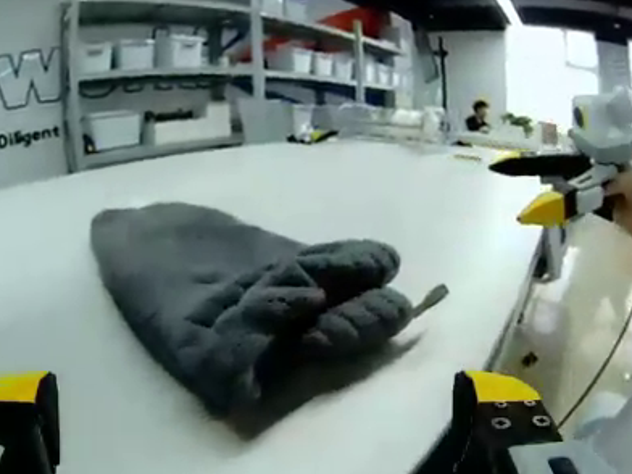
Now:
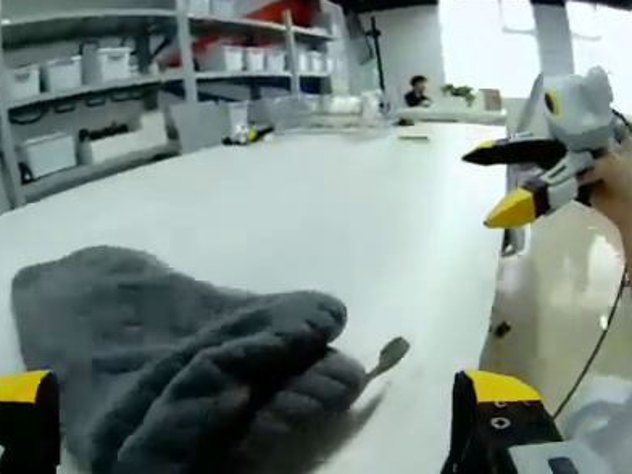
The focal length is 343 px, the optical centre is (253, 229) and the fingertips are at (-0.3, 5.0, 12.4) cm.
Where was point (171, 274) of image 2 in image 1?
[243, 225]
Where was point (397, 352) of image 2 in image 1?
[439, 295]
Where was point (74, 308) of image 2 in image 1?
[154, 242]
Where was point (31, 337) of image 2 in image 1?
[110, 263]
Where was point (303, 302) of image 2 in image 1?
[366, 244]
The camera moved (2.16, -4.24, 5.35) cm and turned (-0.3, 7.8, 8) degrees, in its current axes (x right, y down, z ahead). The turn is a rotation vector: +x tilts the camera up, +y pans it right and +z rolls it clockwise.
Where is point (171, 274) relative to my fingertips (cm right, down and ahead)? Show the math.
In image 1: (243, 225)
Lens distortion: small
Corrected for the turn = (243, 225) rotated by (0.3, -7.8, -8) degrees = (195, 228)
Parallax in y = 228 - 274 = -46 px
Pixels from centre = 228 - 229 = -1 px
Depth = (focal length · move down - pixels from centre · move ahead) / parallax = (343 · (-4.24) - (-1) · 5.35) / (-46) = (-1454.32 - (-5.35)) / (-46) = -1448.97 / (-46) = 31.5 cm
Right of the camera ≈ -7.7 cm
Down from the camera ≈ 4.3 cm
Offset = (right, down, depth) - fingertips = (-7.7, 4.3, 31.5) - (-0.3, 5.0, 12.4) = (-7.4, -0.7, 19.1) cm
Between the fingers? no
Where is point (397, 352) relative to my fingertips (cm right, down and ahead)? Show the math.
In image 1: (439, 295)
Lens distortion: too large to triangulate
Estimated depth ≈ 17.7 cm
Right of the camera ≈ 8.3 cm
Down from the camera ≈ 7.1 cm
Offset = (right, down, depth) - fingertips = (8.3, 7.1, 17.7) - (-0.3, 5.0, 12.4) = (8.6, 2.1, 5.3) cm
Between the fingers? no
